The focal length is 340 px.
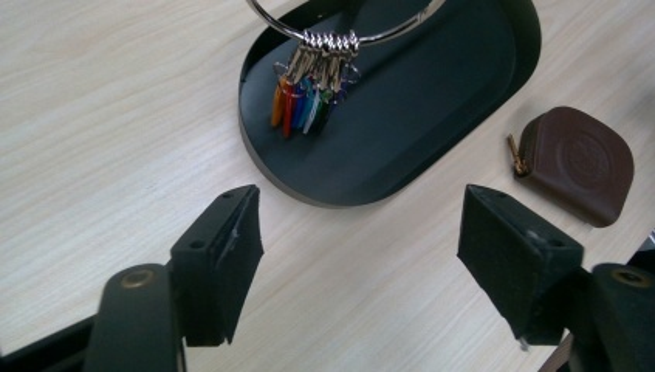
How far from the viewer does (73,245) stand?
8.39 inches

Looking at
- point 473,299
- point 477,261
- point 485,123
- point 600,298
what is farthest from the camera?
point 485,123

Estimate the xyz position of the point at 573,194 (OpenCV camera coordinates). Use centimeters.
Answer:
(21.6, 0.7, 29.2)

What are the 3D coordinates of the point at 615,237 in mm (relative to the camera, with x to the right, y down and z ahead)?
(284, 51, 327)

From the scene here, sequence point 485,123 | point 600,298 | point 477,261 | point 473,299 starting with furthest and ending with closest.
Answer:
point 485,123 → point 473,299 → point 477,261 → point 600,298

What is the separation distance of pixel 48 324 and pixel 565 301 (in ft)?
0.867

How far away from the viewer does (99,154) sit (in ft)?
0.739

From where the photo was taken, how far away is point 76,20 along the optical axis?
23.4 centimetres

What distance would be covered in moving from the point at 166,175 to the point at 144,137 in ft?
0.102

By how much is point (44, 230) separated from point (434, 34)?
1.105ft

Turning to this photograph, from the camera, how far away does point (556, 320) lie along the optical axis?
0.072 metres

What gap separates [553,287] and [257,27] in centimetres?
26.8

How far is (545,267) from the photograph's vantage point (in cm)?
6.7

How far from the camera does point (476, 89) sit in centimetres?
31.1

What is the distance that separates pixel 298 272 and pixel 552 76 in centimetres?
32.0

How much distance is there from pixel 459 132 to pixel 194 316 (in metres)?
0.280

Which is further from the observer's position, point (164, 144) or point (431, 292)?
point (431, 292)

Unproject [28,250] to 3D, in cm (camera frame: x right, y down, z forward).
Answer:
(-18.5, 4.0, 20.7)

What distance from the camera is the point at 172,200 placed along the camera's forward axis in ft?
0.761

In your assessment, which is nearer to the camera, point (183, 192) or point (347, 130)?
point (183, 192)

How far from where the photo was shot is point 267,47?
253mm

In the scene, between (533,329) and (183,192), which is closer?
(533,329)

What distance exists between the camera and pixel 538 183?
0.292 m
